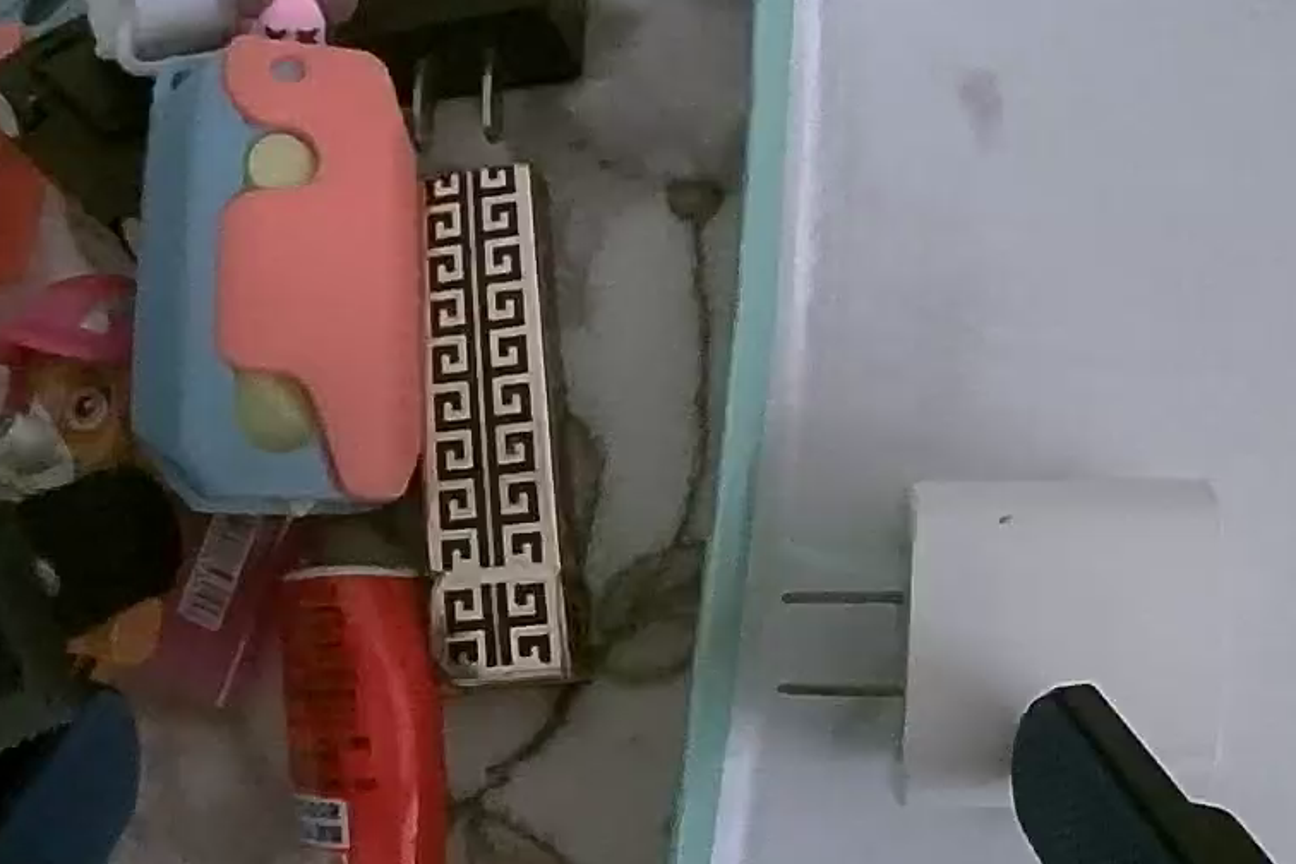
<question>To put the red tube dead centre, is aiming the camera a bit more to the left the correct fix?</question>
<answer>yes</answer>
<question>Which vertical edge of the frame is not the closest one to the white charger, right or left?</question>
<answer>left</answer>
<question>Which way should the red tube slide to reach the farther side edge of the photo, right or left?</question>
<answer>right</answer>
<question>Sweeping the gripper from the image's right edge toward its left edge, which object does it meet first, the patterned bar or the white charger?</question>
<answer>the white charger</answer>
